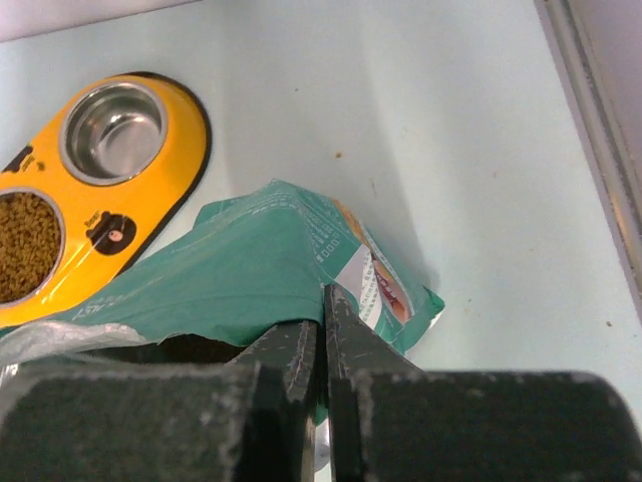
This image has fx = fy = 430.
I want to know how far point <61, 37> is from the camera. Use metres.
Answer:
About 0.603 m from the camera.
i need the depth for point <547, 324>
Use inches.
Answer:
Close to 17.7 in.
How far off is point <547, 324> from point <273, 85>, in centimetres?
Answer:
About 42.5 cm.
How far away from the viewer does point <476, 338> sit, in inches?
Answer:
17.9 in from the camera.
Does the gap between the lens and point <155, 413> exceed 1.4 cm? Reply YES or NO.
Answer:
YES
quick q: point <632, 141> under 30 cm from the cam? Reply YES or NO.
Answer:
NO
